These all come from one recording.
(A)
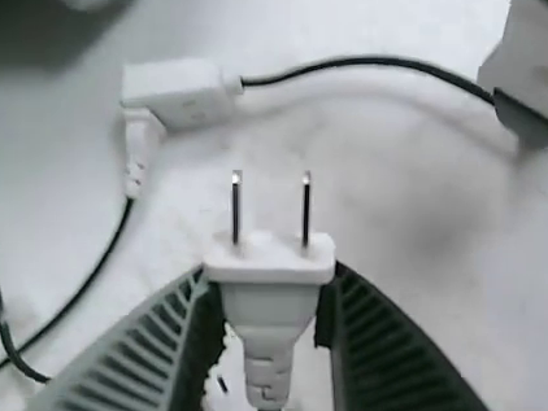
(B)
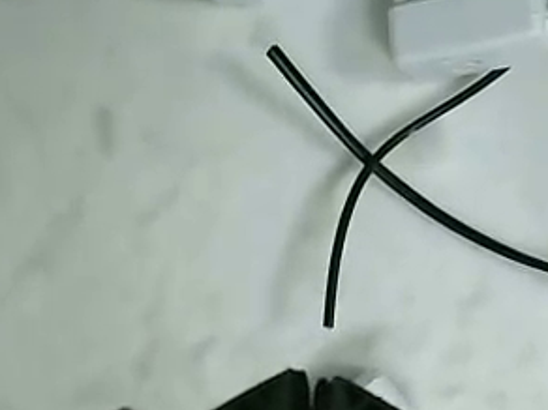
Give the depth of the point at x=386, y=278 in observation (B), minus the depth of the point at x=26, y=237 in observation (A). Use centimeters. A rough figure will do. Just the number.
4
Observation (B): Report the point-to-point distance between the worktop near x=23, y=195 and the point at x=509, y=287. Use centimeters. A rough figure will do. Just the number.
17
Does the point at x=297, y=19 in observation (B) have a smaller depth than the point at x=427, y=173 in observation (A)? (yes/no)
No.
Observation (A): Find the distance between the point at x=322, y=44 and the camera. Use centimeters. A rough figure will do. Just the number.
26
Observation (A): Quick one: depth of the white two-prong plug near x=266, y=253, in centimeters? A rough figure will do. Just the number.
12
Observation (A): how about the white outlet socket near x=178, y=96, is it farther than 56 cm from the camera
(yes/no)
No.
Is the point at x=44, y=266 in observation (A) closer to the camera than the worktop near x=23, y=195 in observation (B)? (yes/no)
Yes.
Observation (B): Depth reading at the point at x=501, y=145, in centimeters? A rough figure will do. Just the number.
30
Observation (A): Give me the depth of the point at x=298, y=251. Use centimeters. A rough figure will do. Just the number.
12
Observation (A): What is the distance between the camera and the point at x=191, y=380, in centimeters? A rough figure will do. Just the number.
10
